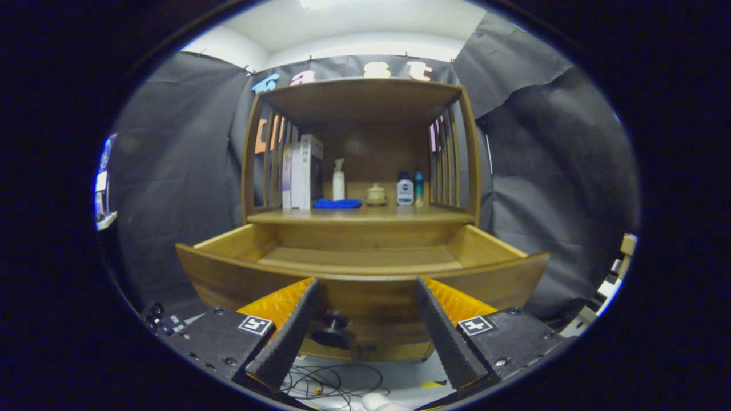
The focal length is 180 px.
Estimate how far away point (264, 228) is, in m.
0.422
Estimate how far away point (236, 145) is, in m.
0.961
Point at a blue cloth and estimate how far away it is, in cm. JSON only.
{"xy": [351, 203], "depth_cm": 57.7}
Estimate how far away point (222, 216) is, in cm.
100.0
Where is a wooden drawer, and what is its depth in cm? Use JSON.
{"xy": [366, 260], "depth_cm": 42.2}
